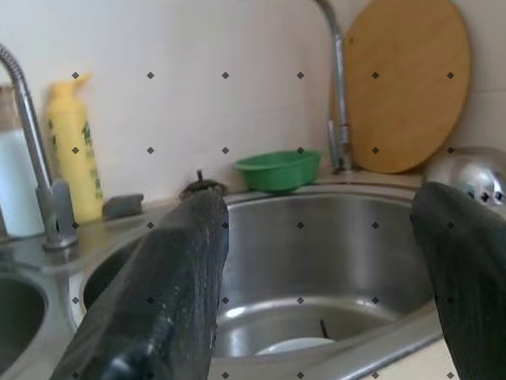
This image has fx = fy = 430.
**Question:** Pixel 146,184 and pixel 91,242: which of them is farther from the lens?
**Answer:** pixel 146,184

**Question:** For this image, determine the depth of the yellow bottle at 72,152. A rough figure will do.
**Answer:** about 578 millimetres

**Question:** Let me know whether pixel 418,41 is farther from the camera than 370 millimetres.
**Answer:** yep

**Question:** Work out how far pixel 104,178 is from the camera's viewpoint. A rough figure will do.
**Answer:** about 640 millimetres

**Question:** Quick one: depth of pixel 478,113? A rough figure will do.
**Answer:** about 562 millimetres

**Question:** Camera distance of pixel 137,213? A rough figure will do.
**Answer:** about 622 millimetres

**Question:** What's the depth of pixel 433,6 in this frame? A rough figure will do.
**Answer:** about 591 millimetres

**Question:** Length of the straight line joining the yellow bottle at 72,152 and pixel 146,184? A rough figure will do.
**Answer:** about 122 millimetres

